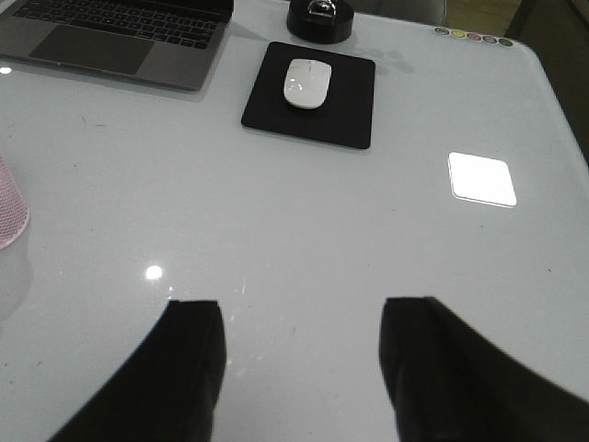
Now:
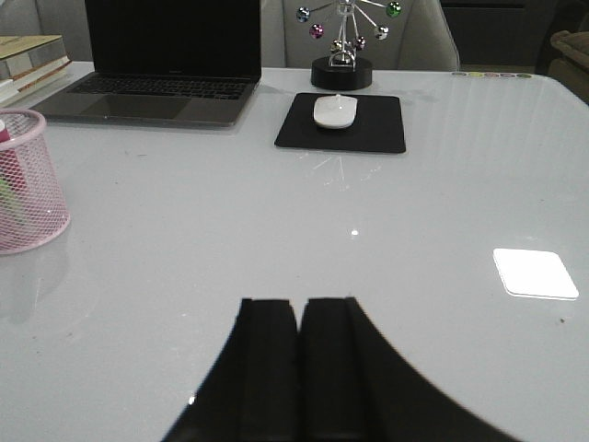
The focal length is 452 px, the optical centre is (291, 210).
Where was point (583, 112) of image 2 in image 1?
[549, 105]
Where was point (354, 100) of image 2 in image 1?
[328, 70]
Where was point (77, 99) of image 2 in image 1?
[25, 30]
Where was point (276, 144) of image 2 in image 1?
[243, 122]
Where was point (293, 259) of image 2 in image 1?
[249, 283]
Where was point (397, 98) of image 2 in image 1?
[372, 65]
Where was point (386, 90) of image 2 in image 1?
[363, 48]
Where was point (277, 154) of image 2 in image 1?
[243, 137]
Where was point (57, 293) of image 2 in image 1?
[23, 312]
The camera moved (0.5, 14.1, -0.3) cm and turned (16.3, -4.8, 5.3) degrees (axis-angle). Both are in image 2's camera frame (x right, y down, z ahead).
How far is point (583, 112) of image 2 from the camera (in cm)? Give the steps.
Match in image 1: (549, 105)
Lens distortion: small
Without the rotation = (549, 105) rotated by (-16.3, 4.8, -5.3) degrees = (587, 208)
Parallax in y = 208 − 112 = 96 px
Pixels from centre = 208 − 210 = -2 px
Depth = (focal length × move down − pixels from centre × move ahead) / parallax = (452 × 14.1 − (-2) × (-0.3)) / 96 = (6373.2 − 0.6) / 96 = 6372.6 / 96 = 66.4 cm
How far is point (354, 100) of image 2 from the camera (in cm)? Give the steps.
Match in image 1: (328, 70)
Lens distortion: small
Without the rotation = (328, 70) rotated by (-16.3, 4.8, -5.3) degrees = (357, 198)
Parallax in y = 198 − 100 = 98 px
Pixels from centre = 198 − 210 = -12 px
Depth = (focal length × move down − pixels from centre × move ahead) / parallax = (452 × 14.1 − (-12) × (-0.3)) / 98 = (6373.2 − 3.6) / 98 = 6369.6 / 98 = 65.0 cm
